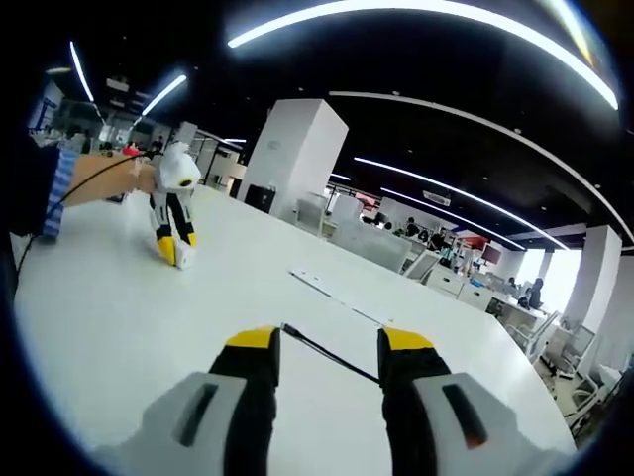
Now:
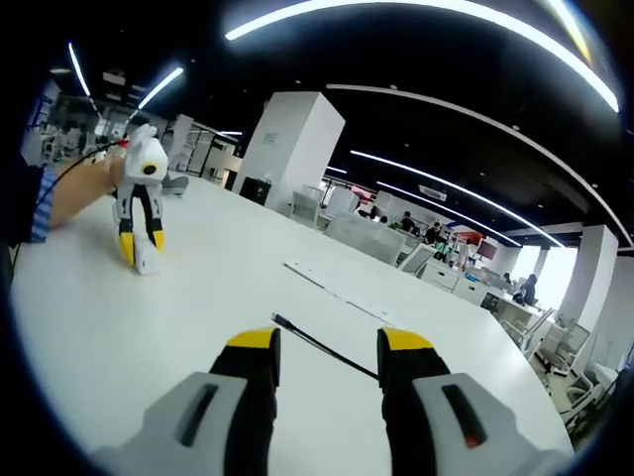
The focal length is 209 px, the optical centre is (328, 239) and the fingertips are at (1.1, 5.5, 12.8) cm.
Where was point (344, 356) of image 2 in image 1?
[349, 362]
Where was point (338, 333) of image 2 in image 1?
[343, 341]
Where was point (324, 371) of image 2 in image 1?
[327, 375]
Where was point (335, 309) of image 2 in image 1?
[341, 317]
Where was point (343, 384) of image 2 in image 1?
[347, 389]
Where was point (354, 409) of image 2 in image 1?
[357, 412]
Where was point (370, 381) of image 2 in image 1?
[373, 385]
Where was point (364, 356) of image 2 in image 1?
[367, 362]
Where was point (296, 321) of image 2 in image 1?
[303, 330]
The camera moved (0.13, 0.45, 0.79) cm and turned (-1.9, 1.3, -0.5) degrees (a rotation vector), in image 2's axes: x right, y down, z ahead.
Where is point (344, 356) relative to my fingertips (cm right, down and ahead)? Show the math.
Same point in image 1: (349, 362)
Lens distortion: too large to triangulate
Depth by eye ~ 23.9 cm
Right of the camera ~ 2.1 cm
Down from the camera ~ 15.1 cm
Offset = (right, down, depth) - fingertips = (2.1, 15.1, 23.9) - (1.1, 5.5, 12.8) = (1.0, 9.6, 11.1) cm
Would the fingertips close on that exact spot? no
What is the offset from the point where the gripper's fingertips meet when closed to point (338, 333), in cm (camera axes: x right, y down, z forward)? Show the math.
Same point in image 1: (343, 341)
Lens distortion: small
Corrected for the turn = (343, 341) rotated by (1.9, -1.3, 0.5) degrees = (337, 333)
Shift in x = 337 - 338 = -1 px, too small to triangulate
Depth by eye ~ 28.8 cm
Right of the camera ~ 1.5 cm
Down from the camera ~ 14.0 cm
Offset = (right, down, depth) - fingertips = (1.5, 14.0, 28.8) - (1.1, 5.5, 12.8) = (0.4, 8.5, 16.0) cm
Would the fingertips close on that exact spot? no
